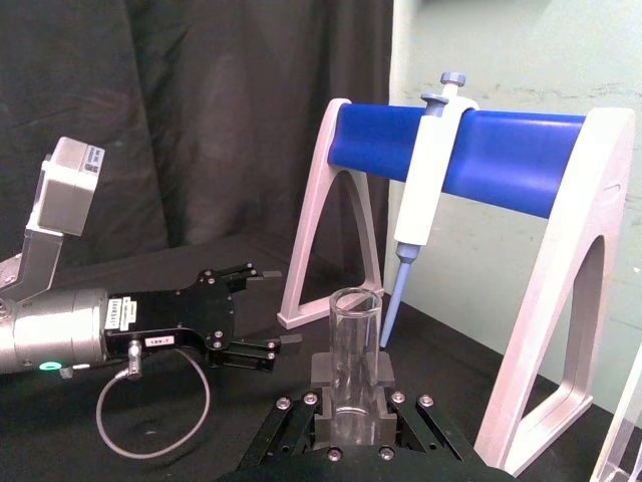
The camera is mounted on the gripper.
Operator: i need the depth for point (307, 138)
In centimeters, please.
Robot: 79.9
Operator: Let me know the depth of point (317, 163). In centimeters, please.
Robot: 46.2
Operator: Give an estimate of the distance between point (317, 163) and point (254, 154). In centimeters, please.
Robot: 33.0
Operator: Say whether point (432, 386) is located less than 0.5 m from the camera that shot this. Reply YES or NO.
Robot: YES
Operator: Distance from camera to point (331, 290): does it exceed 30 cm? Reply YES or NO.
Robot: YES
